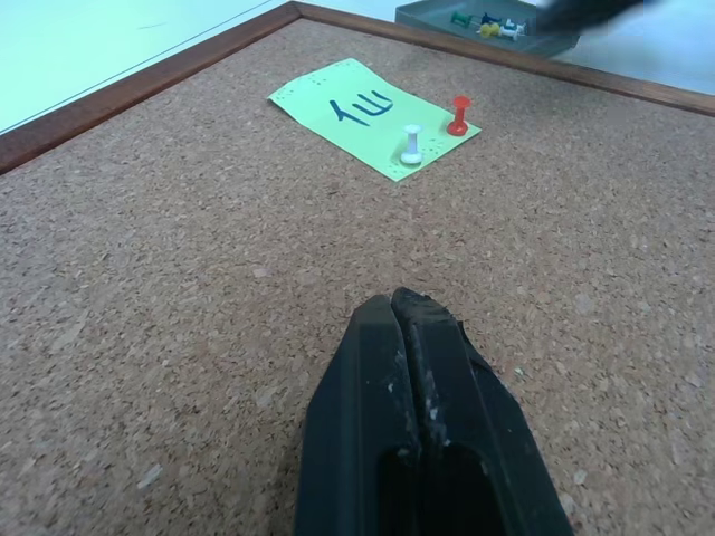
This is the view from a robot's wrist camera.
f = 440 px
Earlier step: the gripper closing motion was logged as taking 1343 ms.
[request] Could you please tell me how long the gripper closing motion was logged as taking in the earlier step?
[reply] 1343 ms
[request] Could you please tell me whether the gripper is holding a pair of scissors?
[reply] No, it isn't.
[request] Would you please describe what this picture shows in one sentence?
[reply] A dark gripper is over a wood-framed cork board that has a light green note with handwriting on it, along with a red pushpin and a white pushpin, while a tray of more pins sits in the background.
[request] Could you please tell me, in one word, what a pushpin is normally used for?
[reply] Fastening
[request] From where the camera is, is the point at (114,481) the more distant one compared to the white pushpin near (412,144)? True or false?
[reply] False.
